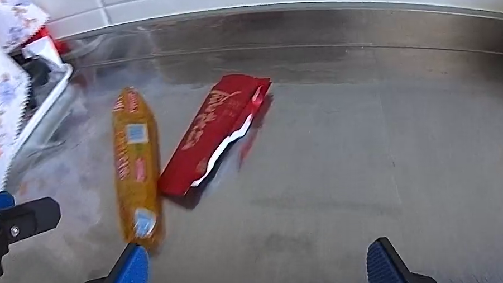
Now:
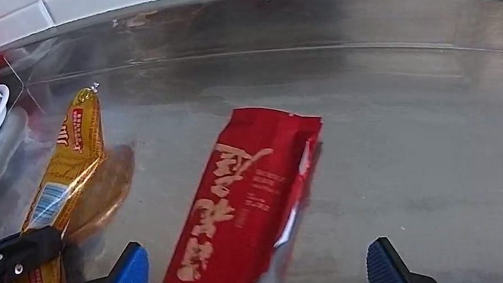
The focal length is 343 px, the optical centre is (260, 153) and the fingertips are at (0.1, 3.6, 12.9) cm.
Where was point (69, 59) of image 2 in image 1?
[114, 50]
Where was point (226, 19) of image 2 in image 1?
[236, 27]
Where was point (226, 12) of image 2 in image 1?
[231, 23]
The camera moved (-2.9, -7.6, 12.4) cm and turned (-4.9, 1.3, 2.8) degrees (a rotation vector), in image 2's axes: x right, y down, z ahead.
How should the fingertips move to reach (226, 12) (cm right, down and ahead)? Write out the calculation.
In image 1: (231, 23)
Lens distortion: too large to triangulate
Depth ≈ 23.3 cm
Right of the camera ≈ -2.5 cm
Down from the camera ≈ -10.2 cm
From the fingertips = (right, down, depth) − fingertips = (-2.5, -10.2, 23.3) − (0.1, 3.6, 12.9) = (-2.6, -13.8, 10.4) cm
Between the fingers? no
